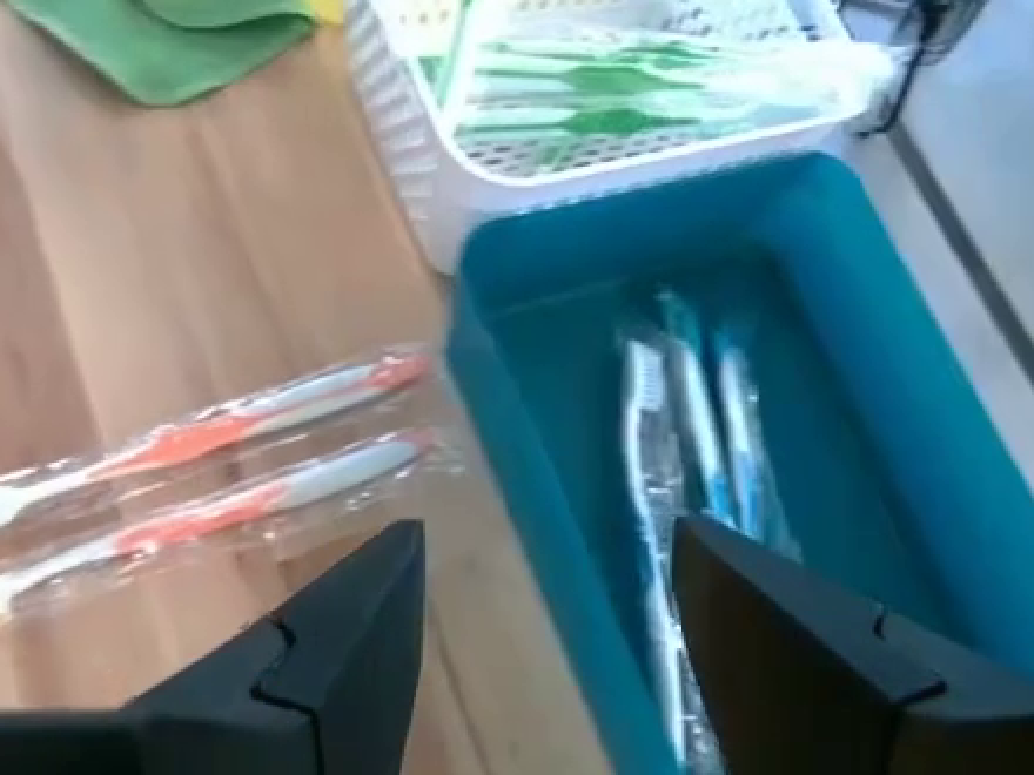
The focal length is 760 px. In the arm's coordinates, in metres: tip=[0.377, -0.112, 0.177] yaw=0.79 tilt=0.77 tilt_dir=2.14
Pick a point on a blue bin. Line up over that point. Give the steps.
Blue bin: at (915, 517)
Spot straight below the gripper: (414, 650)
Error right in the image ≈ 0.221 m
Error up in the image ≈ 0.060 m
Image right, in the arm's axes = (cos(yaw), sin(yaw)) = (cos(0.79), sin(0.79)) = (0.704, 0.710)
Image up, in the arm's axes = (-sin(yaw), cos(yaw)) = (-0.710, 0.704)
Move = error right × image right + error up × image up = 0.221 × (0.704, 0.710) + 0.060 × (-0.710, 0.704) = (0.113, 0.199) m
Target = tip + move = (0.377, -0.112) + (0.113, 0.199) = (0.490, 0.087) m
Distance to move = √(0.113² + 0.199²) = 0.229 m
Lined up before moving (within 0.02 m)? 0.229 ≥ 0.02, so no
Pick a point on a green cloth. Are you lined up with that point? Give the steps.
Green cloth: at (175, 41)
Spot straight below the gripper: (414, 650)
Error right in the image ≈ -0.116 m
Error up in the image ≈ 0.249 m
Image right, in the arm's axes = (cos(yaw), sin(yaw)) = (cos(0.79), sin(0.79)) = (0.704, 0.710)
Image up, in the arm's axes = (-sin(yaw), cos(yaw)) = (-0.710, 0.704)
Move = error right × image right + error up × image up = -0.116 × (0.704, 0.710) + 0.249 × (-0.710, 0.704) = (-0.258, 0.093) m
Target = tip + move = (0.377, -0.112) + (-0.258, 0.093) = (0.119, -0.019) m
Distance to move = √((-0.258)² + 0.093²) = 0.274 m
Lined up (within 0.02 m)? 0.274 ≥ 0.02, so no
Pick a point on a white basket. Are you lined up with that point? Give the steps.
White basket: at (457, 193)
Spot straight below the gripper: (414, 650)
Error right in the image ≈ 0.001 m
Error up in the image ≈ 0.145 m
Image right, in the arm's axes = (cos(yaw), sin(yaw)) = (cos(0.79), sin(0.79)) = (0.704, 0.710)
Image up, in the arm's axes = (-sin(yaw), cos(yaw)) = (-0.710, 0.704)
Move = error right × image right + error up × image up = 0.001 × (0.704, 0.710) + 0.145 × (-0.710, 0.704) = (-0.102, 0.103) m
Target = tip + move = (0.377, -0.112) + (-0.102, 0.103) = (0.275, -0.009) m
Distance to move = √((-0.102)² + 0.103²) = 0.145 m
Lined up (within 0.02 m)? 0.145 ≥ 0.02, so no
